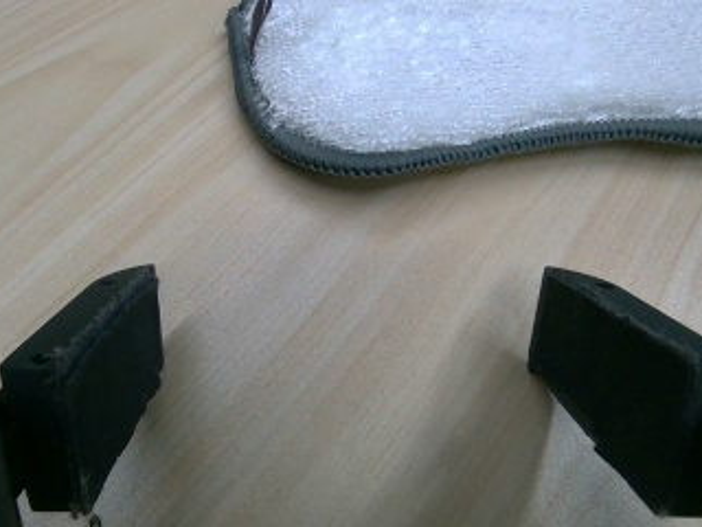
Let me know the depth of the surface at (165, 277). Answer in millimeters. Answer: about 111 millimeters
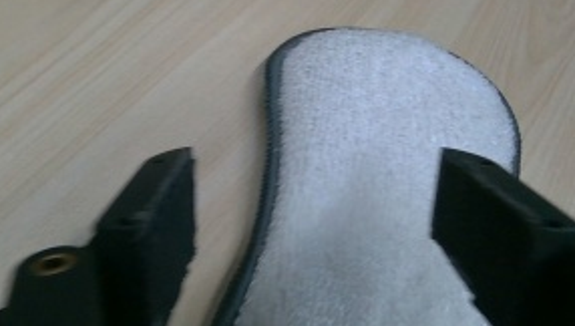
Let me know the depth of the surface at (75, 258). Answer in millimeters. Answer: about 64 millimeters
